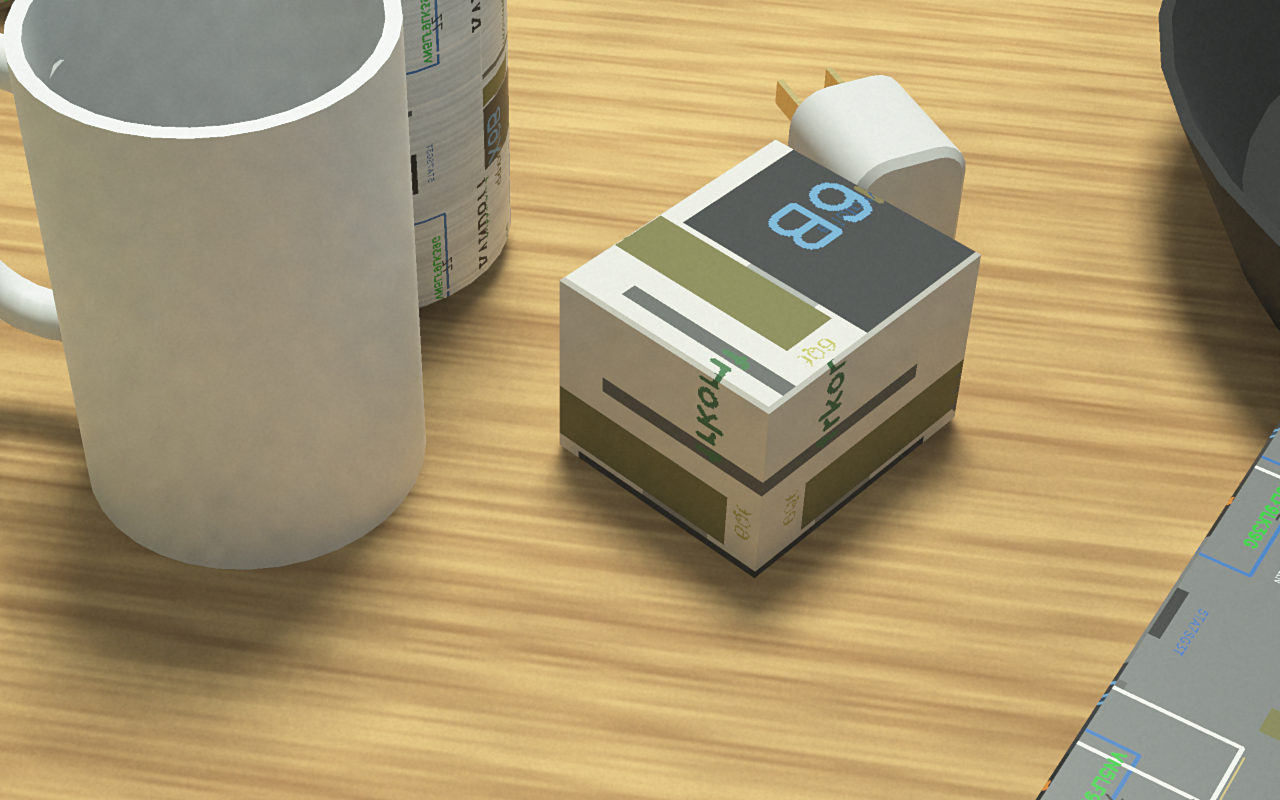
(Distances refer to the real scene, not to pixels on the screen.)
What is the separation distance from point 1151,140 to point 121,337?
0.27 metres

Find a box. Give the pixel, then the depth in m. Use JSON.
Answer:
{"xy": [763, 352], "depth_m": 0.427}

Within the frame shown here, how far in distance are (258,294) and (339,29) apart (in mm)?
60

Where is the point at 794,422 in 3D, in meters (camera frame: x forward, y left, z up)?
(0.425, -0.029, -0.004)

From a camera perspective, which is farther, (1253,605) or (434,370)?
(434,370)

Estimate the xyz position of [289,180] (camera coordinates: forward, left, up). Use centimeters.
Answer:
(38.6, 5.9, 3.7)

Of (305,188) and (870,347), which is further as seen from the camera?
(870,347)

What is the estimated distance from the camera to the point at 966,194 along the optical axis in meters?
0.54

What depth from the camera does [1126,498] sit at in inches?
18.34

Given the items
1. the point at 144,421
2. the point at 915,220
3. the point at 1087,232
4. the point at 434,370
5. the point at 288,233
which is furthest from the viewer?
the point at 1087,232

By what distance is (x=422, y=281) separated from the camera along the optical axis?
490 millimetres

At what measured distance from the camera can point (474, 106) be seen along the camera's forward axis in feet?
1.55

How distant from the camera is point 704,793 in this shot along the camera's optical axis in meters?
0.41

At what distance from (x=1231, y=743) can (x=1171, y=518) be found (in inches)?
4.76

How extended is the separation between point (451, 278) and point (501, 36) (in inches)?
2.16

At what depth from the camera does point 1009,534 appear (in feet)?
1.50

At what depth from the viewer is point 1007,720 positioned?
423 mm

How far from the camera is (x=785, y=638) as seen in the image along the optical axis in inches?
17.16
